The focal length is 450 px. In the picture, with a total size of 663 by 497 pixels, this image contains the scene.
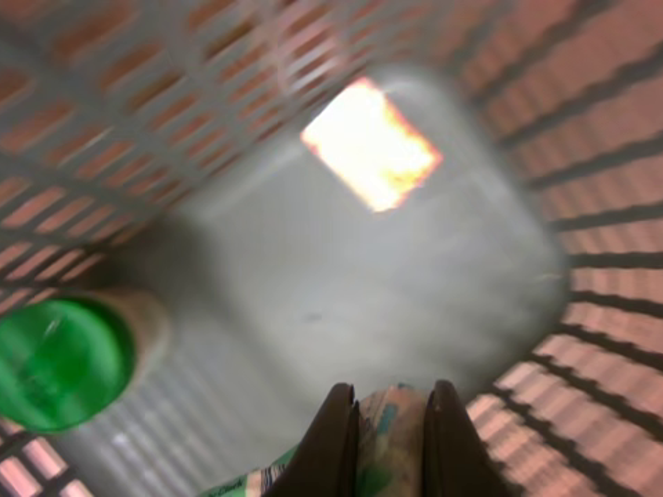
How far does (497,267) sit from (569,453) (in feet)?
0.458

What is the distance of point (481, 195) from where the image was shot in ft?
1.069

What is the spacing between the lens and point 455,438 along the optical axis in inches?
2.66

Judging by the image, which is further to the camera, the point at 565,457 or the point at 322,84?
the point at 322,84

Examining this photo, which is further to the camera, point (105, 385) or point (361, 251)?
point (361, 251)

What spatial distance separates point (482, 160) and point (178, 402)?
10.81 inches

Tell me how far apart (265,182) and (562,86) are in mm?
194

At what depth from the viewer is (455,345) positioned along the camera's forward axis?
32.5cm

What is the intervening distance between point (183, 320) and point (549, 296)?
0.265 m

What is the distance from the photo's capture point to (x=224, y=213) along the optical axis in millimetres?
316

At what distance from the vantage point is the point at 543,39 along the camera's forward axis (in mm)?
219

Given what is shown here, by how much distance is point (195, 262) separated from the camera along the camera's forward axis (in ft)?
1.038

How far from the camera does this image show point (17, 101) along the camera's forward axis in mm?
139

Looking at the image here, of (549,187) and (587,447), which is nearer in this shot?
(587,447)

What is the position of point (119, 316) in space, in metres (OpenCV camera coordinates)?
(-0.115, 0.037, 0.254)

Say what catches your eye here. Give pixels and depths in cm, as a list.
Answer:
- green lid [55, 362]: 23.6 cm
- grey plastic basket [642, 207]: 23.2 cm

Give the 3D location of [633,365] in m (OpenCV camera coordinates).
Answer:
(0.170, 0.066, 0.239)

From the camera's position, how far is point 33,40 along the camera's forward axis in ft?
0.401
